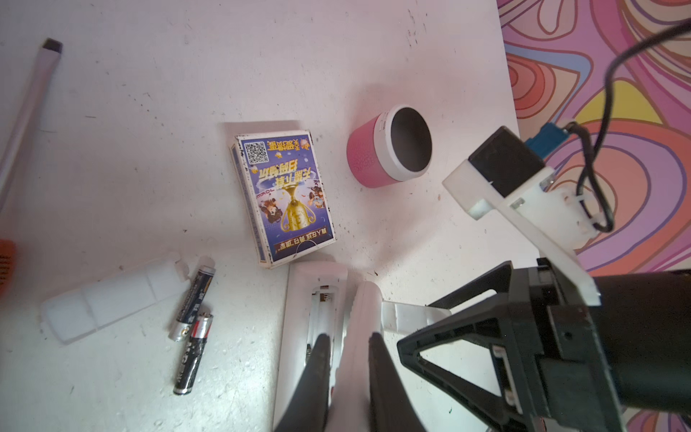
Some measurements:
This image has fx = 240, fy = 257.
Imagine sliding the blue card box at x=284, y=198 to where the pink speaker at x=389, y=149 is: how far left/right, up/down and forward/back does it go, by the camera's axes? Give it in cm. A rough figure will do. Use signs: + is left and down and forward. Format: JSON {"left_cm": -8, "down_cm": -4, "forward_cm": 2}
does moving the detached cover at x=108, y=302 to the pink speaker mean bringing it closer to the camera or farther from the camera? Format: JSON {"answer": "farther"}
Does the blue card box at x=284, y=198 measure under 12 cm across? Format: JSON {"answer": true}
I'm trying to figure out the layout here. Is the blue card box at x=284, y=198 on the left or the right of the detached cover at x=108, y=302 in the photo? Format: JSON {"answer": "right"}
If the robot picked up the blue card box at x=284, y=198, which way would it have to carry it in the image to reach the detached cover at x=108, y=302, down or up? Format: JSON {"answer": "down"}
